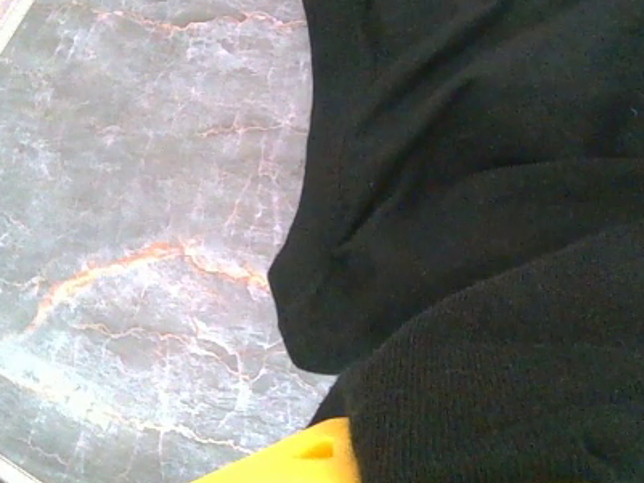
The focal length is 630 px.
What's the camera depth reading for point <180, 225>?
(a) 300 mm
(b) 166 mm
a

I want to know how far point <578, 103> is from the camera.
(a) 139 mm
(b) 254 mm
b

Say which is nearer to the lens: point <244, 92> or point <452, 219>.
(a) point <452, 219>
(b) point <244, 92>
a

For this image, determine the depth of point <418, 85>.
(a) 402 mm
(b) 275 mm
b

